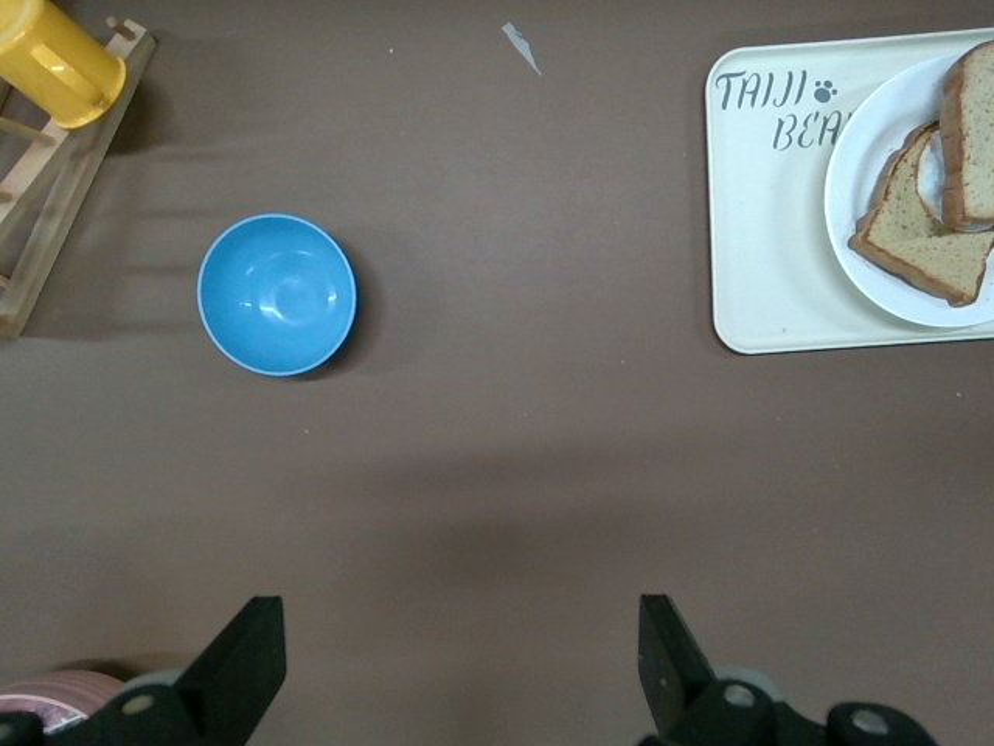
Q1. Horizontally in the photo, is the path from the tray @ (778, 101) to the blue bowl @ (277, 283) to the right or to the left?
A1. Left

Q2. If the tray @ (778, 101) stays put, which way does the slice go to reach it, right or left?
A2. Left

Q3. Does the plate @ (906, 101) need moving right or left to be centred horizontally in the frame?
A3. Left

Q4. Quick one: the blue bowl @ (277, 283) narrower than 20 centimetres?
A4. Yes

